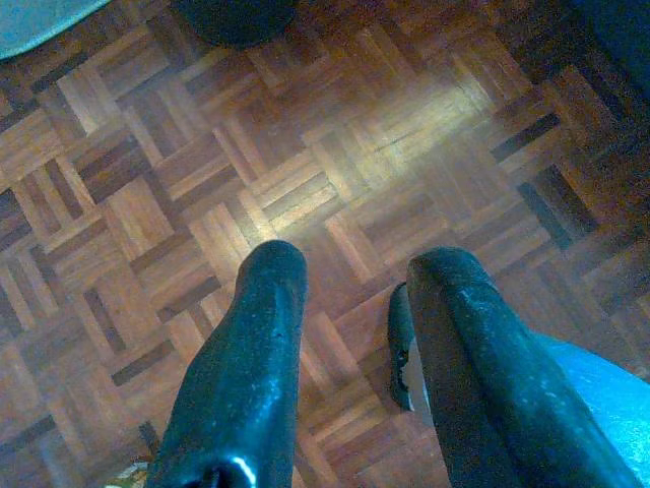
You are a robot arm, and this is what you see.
- What is the true 3D distance from point (175, 124) to point (136, 313) (cm)? Round it. Just the number.
= 34
- What is the true 3D distance from point (295, 349) to point (120, 242) (cm)? Round it. Just the number.
= 74
- What is the true 3D distance from point (213, 249) to point (475, 103) (cm)? Round it. Just the number.
= 51
- From where the camera stands, is point (120, 242) or point (295, 349) closer?
= point (295, 349)
- Report the depth value at point (169, 346). Give it in cm. Round it. Just the number.
= 70
- Point (136, 313) is less than 100 centimeters from camera, true? Return a boolean.
= true
- What's the camera depth reading for point (175, 124) (cm)? Round it. Just the number.
= 73
